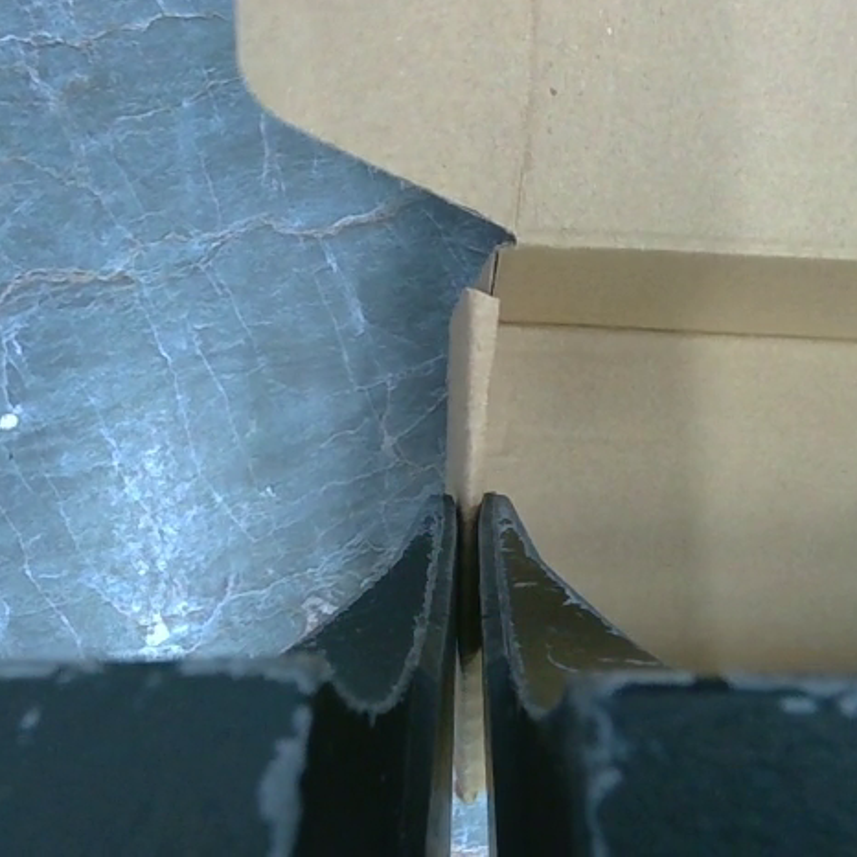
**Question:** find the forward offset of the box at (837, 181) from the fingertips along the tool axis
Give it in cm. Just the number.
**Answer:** 4.6

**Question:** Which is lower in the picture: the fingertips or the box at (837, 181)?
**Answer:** the fingertips

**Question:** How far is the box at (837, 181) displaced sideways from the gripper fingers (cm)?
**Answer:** 6.8 right

